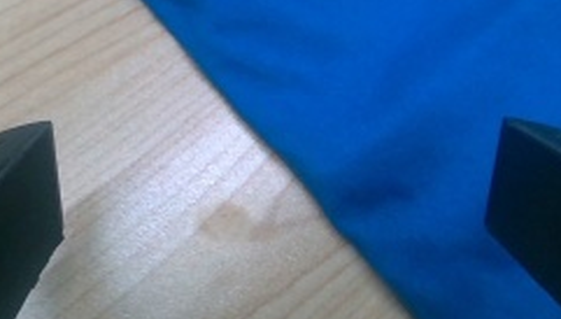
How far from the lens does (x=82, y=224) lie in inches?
4.34

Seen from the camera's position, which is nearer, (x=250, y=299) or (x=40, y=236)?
(x=40, y=236)

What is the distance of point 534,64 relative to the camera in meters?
0.141

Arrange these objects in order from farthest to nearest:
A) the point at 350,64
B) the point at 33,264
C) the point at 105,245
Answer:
1. the point at 350,64
2. the point at 105,245
3. the point at 33,264

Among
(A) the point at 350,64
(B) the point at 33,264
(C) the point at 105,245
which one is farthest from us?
(A) the point at 350,64

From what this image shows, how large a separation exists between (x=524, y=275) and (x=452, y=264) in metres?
0.016

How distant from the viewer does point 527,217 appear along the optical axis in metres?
0.091

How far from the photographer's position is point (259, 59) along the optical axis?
130 mm

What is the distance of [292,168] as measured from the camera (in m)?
0.123

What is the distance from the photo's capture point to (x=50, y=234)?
3.37 inches

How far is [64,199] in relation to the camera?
111 millimetres

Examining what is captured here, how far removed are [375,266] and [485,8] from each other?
80 millimetres

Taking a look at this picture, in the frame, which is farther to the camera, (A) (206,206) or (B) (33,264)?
(A) (206,206)

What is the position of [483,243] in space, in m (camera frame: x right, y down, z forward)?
(0.045, 0.019, 0.122)

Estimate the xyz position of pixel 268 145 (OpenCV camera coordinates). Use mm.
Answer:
(-3, -4, 124)

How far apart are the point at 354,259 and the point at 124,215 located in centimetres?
5.3

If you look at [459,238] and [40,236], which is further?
[459,238]

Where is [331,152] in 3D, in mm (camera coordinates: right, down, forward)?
(12, -2, 124)

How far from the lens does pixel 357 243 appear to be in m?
0.119

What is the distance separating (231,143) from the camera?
0.404ft

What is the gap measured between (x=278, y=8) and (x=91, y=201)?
0.229 ft

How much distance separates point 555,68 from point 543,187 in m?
0.069

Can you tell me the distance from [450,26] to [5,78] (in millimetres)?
118
